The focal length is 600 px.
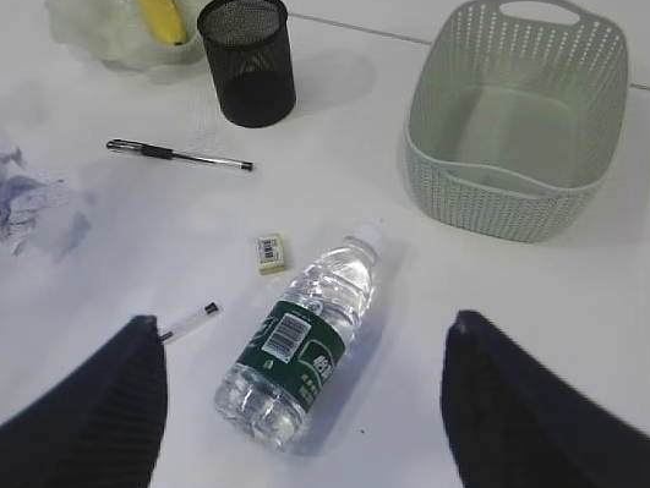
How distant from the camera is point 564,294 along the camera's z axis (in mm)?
479

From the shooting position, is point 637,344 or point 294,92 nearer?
point 637,344

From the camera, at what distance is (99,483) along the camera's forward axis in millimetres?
87

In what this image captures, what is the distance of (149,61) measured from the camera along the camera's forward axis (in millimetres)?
654

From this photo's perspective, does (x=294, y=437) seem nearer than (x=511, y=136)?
Yes

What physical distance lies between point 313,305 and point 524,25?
0.336 m

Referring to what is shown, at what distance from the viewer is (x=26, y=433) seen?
0.256ft

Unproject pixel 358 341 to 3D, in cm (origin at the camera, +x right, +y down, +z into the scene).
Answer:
(2.5, 7.5, 46.8)

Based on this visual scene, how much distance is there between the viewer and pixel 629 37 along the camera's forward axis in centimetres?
63.4

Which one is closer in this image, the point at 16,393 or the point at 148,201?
the point at 16,393

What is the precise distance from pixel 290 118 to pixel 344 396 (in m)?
0.293

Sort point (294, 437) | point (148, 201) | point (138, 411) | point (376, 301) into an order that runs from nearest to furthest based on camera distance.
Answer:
point (138, 411) → point (294, 437) → point (376, 301) → point (148, 201)

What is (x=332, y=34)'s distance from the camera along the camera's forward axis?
0.677m

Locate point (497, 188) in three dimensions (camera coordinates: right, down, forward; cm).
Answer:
(12.6, -4.1, 44.3)

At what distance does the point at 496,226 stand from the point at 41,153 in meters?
0.450

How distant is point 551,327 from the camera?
464 mm

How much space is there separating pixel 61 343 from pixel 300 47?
1.310 feet

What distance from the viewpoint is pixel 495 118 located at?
58.3 centimetres

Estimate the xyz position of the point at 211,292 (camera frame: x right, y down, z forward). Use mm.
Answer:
(-95, 41, 500)

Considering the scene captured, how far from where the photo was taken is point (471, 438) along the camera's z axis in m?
0.105

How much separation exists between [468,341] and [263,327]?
33.0cm

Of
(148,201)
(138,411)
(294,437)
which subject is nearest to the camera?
(138,411)

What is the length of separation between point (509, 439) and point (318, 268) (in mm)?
355
